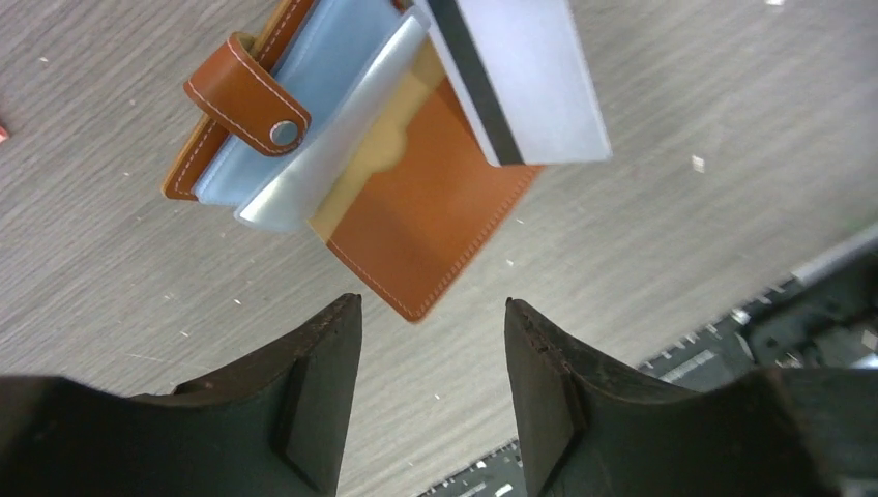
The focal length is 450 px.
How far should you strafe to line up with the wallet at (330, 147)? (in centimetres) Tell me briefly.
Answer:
Just about 3.6 centimetres left.
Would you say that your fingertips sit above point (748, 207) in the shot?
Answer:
No.
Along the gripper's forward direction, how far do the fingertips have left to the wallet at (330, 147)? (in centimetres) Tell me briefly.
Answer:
4.8 centimetres or so.
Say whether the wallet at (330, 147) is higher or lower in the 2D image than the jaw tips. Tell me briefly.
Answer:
In the 2D image, the wallet at (330, 147) appears higher than the jaw tips.
